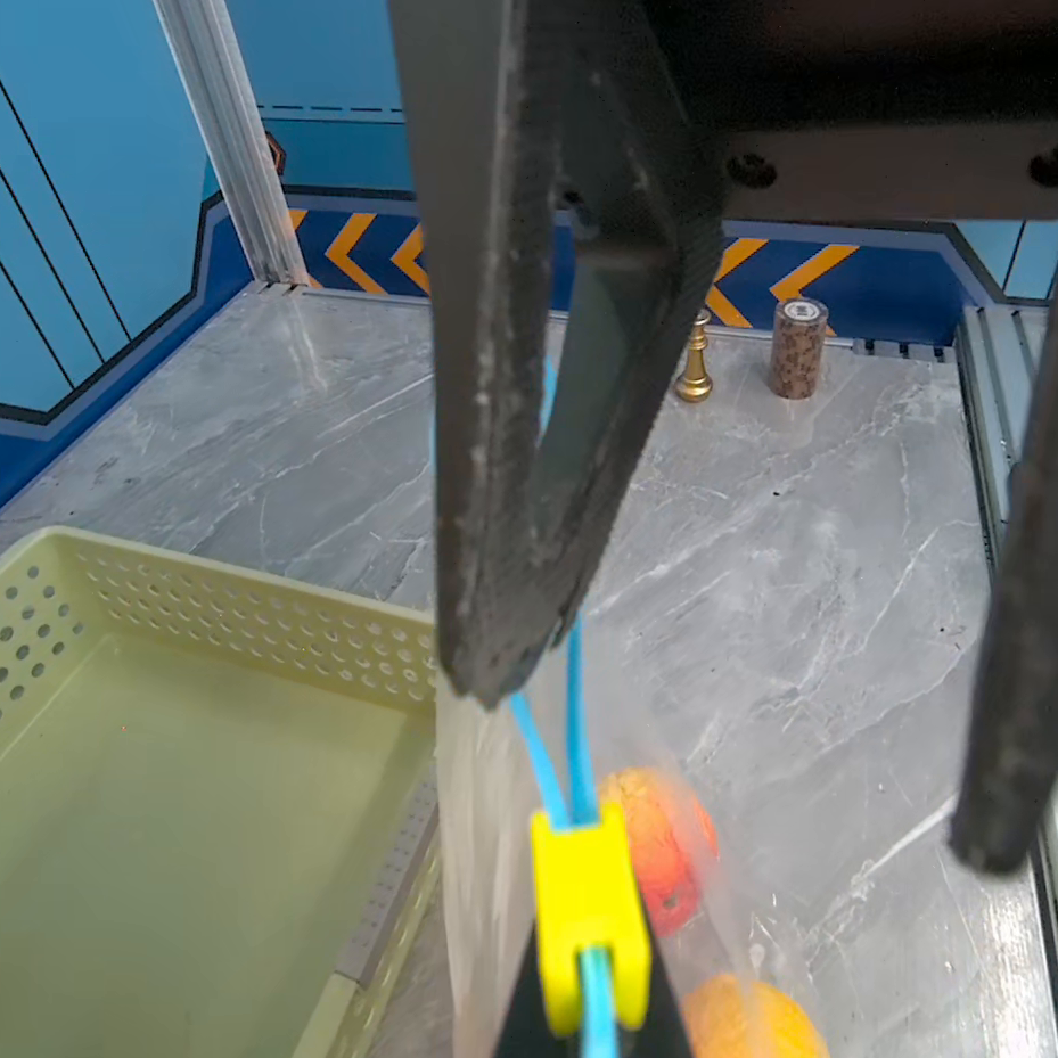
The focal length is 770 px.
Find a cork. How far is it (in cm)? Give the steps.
Location: (798, 324)
Endpoints: (795, 399), (803, 298)
Apparent size = √((803 − 795)² + (399 − 298)²) = 101 px
Real size ≈ 7.6 cm
Depth = focal length × real size / apparent size = 770 × 7.6 / 101 = 57.9 cm
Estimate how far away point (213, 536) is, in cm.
55.2
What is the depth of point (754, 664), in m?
0.453
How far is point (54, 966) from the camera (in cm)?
35.2
